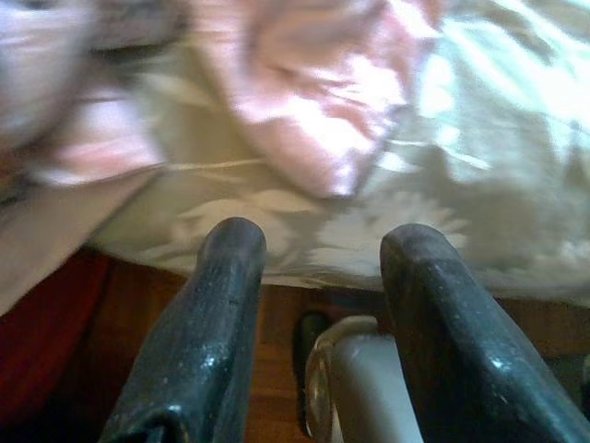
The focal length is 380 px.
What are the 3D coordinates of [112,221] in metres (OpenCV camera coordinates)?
(-0.119, -0.001, 0.242)

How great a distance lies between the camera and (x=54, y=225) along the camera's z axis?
22.1cm

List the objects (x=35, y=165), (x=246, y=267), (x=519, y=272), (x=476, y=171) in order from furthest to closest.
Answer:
(x=519, y=272) → (x=476, y=171) → (x=35, y=165) → (x=246, y=267)

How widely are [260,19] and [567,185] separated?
8.06 inches

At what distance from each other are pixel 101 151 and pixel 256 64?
98mm

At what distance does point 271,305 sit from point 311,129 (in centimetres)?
49.2

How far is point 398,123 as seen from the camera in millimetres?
216

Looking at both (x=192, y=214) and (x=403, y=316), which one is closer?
(x=403, y=316)

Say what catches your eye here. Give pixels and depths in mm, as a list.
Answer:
- blanket (313, 93): 193 mm

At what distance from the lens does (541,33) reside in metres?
0.223

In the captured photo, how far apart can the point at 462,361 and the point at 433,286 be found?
0.015 meters

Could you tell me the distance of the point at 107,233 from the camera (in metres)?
0.252

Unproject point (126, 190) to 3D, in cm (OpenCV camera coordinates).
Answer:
(-9.9, -2.0, 21.9)

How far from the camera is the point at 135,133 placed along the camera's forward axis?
0.209m

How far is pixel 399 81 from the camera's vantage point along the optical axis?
0.672 ft

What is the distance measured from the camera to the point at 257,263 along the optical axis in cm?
8.6

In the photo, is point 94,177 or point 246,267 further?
point 94,177

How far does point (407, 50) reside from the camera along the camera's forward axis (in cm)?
20.4
